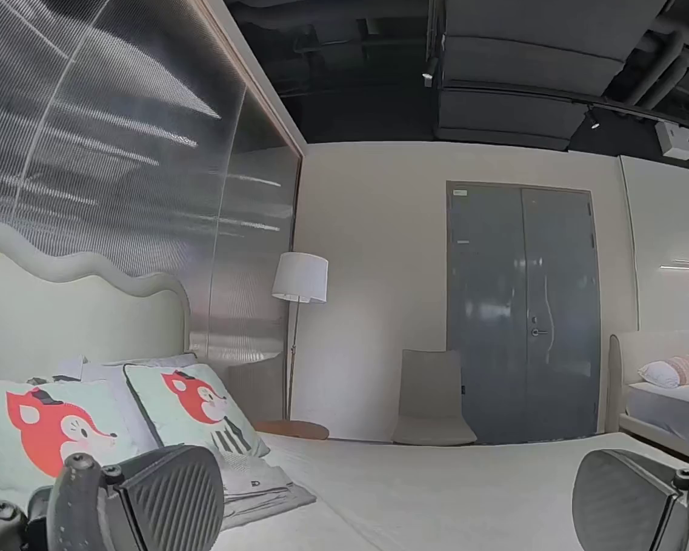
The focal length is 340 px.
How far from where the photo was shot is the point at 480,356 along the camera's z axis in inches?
104.28

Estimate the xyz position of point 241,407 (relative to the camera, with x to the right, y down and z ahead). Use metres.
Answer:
(-0.692, 0.841, 2.090)

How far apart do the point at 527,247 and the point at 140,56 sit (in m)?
3.028

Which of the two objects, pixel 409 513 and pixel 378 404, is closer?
pixel 409 513

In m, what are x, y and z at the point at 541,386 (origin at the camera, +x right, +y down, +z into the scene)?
(1.652, 0.951, 2.493)

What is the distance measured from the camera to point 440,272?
111.22 inches

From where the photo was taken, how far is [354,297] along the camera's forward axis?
292.6cm

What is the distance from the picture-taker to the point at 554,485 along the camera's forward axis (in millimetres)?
720

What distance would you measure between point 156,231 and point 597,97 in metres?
3.051

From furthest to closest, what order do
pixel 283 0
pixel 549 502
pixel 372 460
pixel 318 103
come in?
pixel 318 103 → pixel 283 0 → pixel 372 460 → pixel 549 502

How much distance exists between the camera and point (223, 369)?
193.4 centimetres

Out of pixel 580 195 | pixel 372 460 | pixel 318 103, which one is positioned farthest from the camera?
pixel 318 103

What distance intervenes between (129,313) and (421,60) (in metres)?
3.433

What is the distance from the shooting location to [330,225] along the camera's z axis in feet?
10.148

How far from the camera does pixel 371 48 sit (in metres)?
3.047

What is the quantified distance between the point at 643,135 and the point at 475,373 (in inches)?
128.56

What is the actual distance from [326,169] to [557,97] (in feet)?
6.986

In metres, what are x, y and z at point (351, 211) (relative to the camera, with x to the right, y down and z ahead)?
(0.052, -0.579, 3.080)

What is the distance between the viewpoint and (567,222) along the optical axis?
2.661 meters

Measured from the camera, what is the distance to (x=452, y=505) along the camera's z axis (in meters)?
0.708

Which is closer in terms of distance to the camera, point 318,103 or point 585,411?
point 585,411

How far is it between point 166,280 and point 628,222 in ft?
12.135

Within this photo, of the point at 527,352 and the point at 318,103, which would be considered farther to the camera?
the point at 318,103
